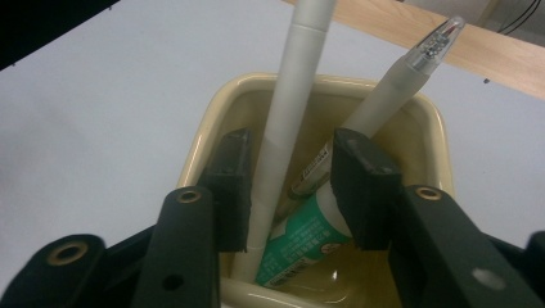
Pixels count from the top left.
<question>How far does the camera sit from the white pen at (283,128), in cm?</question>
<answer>The camera is 9.2 centimetres from the white pen at (283,128).</answer>
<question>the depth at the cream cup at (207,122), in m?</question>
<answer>Estimated at 0.099 metres.</answer>
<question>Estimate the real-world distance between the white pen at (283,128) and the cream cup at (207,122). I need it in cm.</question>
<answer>My estimate is 2.8 centimetres.</answer>
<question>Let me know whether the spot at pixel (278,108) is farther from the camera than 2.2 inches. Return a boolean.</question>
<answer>true</answer>
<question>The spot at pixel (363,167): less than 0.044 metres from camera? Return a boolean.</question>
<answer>false</answer>
